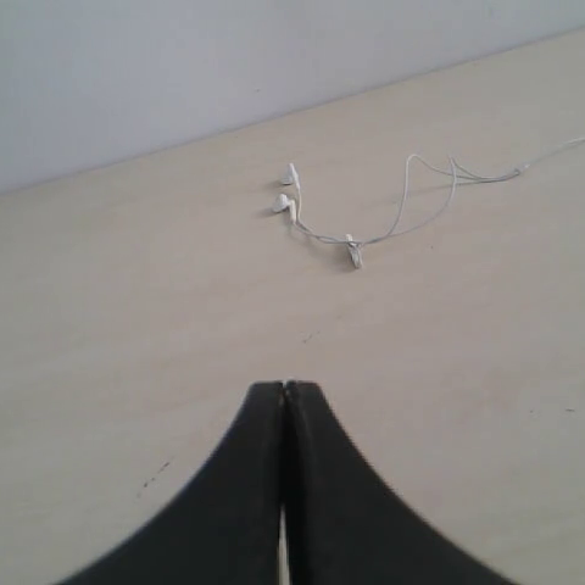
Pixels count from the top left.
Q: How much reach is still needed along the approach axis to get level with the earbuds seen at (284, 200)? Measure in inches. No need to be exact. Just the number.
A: 15
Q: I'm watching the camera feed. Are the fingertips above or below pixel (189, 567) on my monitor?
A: Above.
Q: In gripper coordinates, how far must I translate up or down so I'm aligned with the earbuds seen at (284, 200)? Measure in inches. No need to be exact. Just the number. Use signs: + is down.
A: 2
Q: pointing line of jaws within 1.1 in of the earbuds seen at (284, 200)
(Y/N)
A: N.
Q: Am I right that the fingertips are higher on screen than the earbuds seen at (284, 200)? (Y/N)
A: N.
